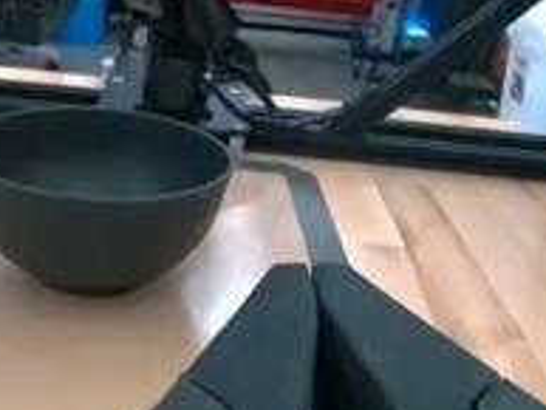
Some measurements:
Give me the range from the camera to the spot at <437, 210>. 72.1 cm.
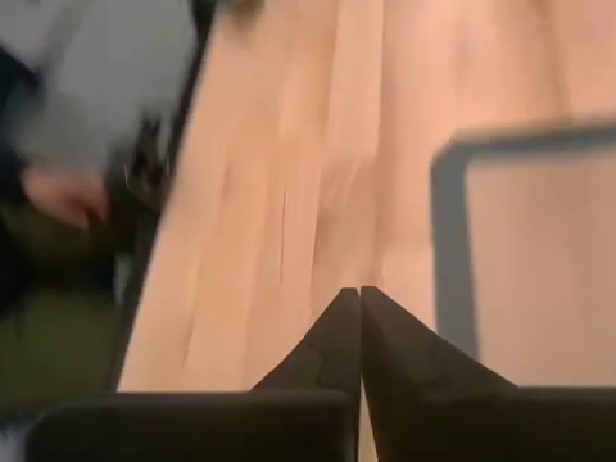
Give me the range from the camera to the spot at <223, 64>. 41.1 cm.
